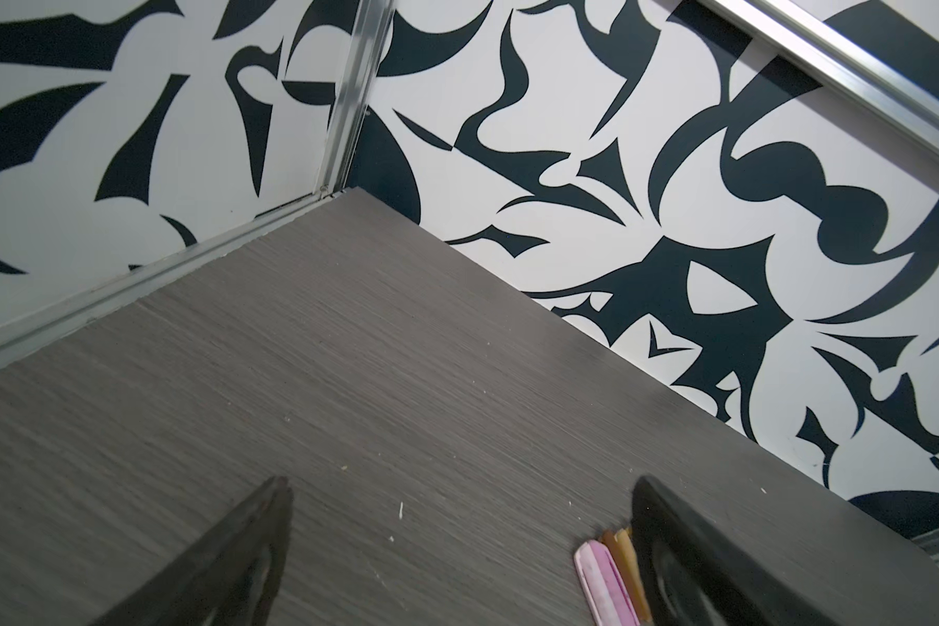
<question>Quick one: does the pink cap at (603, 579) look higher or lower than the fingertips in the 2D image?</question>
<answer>lower</answer>
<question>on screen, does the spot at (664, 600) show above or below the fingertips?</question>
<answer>below</answer>
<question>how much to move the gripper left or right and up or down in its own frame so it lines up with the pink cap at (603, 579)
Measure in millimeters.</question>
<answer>right 114 mm, then down 214 mm</answer>
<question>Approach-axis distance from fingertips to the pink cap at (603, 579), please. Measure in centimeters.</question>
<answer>approx. 8.7 cm</answer>
